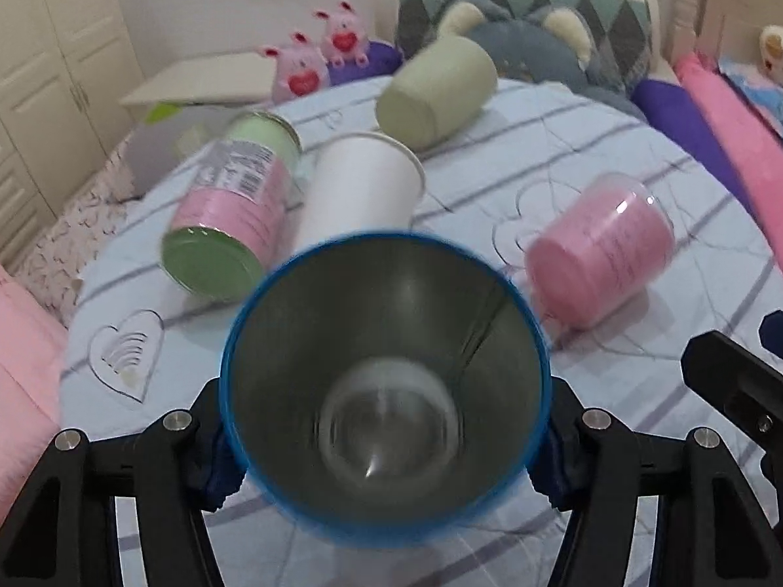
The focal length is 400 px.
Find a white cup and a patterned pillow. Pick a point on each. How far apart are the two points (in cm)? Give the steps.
White cup: pixel (368, 184), depth ≈ 21.8 cm
Patterned pillow: pixel (609, 0), depth ≈ 75.9 cm
Difference across the image ≈ 78.8 cm
Depth difference = 75.9 - 21.8 = 54.1 cm
Distance = sqrt(difference across the image^2 + depth difference^2) = sqrt(78.8^2 + 54.1^2) = 95.6 cm
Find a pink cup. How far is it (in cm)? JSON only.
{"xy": [612, 243], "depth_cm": 17.4}
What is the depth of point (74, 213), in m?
1.081
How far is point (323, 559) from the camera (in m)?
0.129
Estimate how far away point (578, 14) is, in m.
0.767
